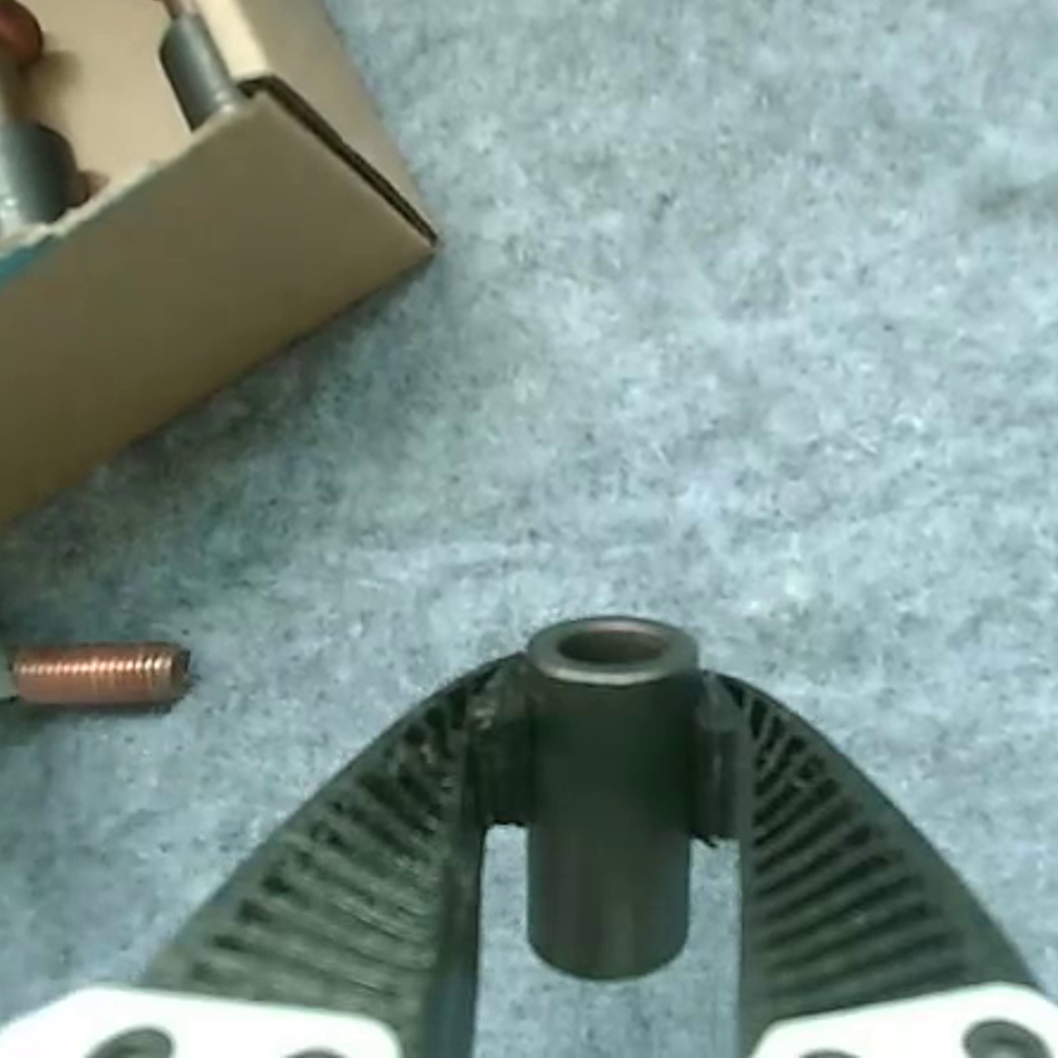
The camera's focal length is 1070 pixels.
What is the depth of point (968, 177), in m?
0.158
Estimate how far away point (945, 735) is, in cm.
14.6
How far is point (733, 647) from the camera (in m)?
0.154
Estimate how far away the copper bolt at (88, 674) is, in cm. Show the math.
Actual size: about 2.8 cm
Opposite edges: (13, 674), (189, 674)
Apparent size = 189 - 13 = 176 px
Distance = focal length * actual size / apparent size = 1070 * 2.8 / 176 = 17.0 cm
